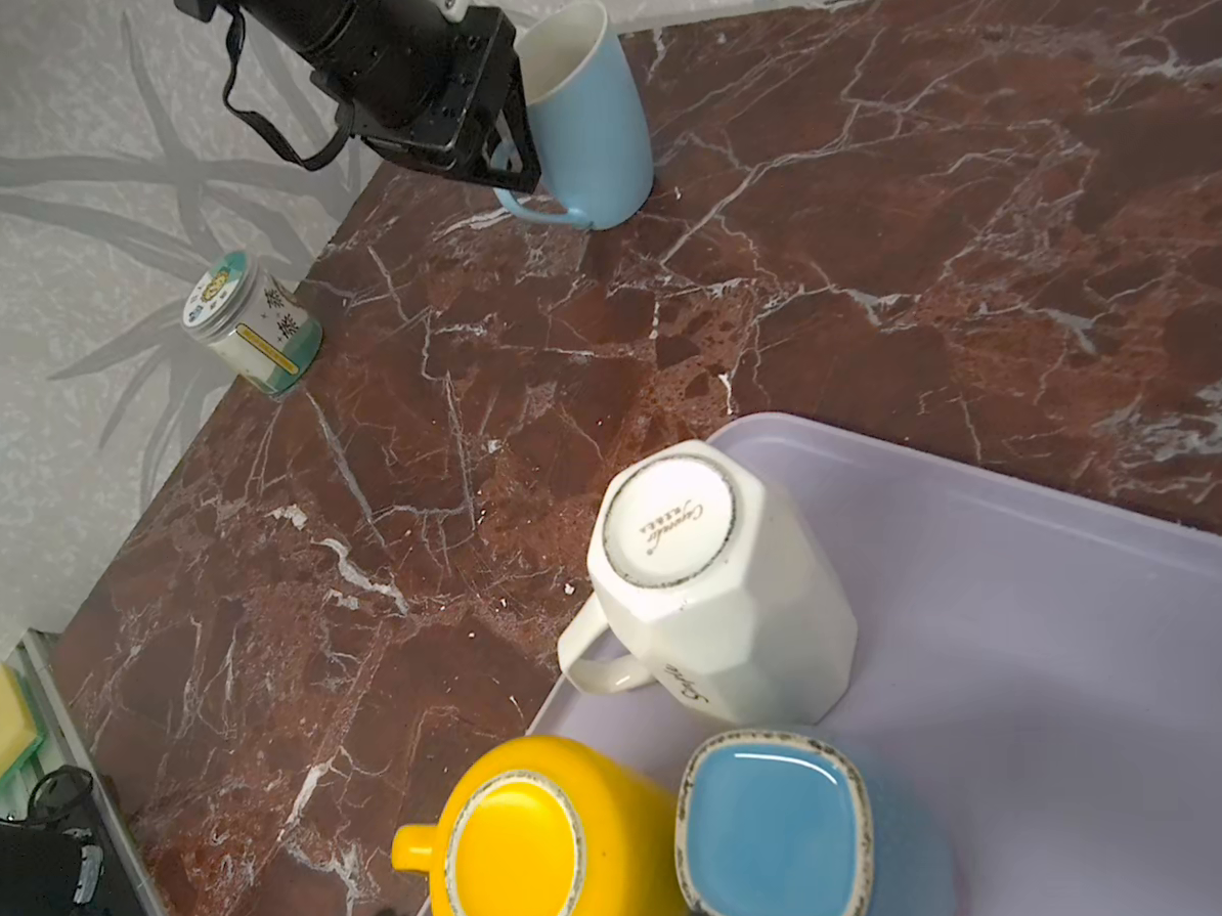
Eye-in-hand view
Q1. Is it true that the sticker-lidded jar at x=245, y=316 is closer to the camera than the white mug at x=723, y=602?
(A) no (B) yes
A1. A

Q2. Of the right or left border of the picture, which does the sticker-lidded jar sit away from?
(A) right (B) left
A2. A

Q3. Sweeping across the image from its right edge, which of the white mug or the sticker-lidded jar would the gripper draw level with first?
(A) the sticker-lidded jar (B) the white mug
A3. B

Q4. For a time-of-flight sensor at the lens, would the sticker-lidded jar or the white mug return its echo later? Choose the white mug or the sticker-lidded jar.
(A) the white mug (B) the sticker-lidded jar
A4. B

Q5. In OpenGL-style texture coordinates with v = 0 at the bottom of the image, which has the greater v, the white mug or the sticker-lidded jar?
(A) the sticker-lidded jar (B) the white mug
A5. A

